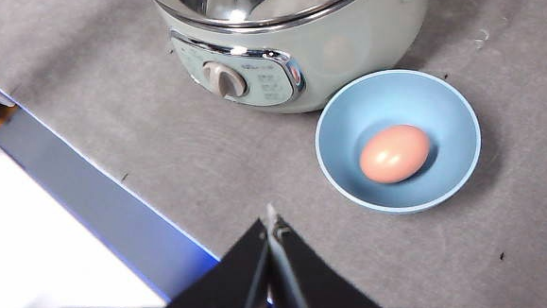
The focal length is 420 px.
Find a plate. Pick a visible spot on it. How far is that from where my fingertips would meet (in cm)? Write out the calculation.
Where the fingertips would meet: pixel (270, 227), depth ≈ 13.4 cm
Plate: pixel (398, 94), depth ≈ 36.4 cm
Forward = object depth − fingertip depth = 36.4 − 13.4 = 23.0 cm
Right of the fingertips ≈ 10.8 cm
Down from the fingertips ≈ -6.9 cm
Straight-line distance = √(forward² + right² + down²) = √(23.0² + 10.8² + (-6.9)²) = 26.3 cm
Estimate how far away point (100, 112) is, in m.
0.485
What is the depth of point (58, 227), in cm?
44.5
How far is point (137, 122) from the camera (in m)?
0.466
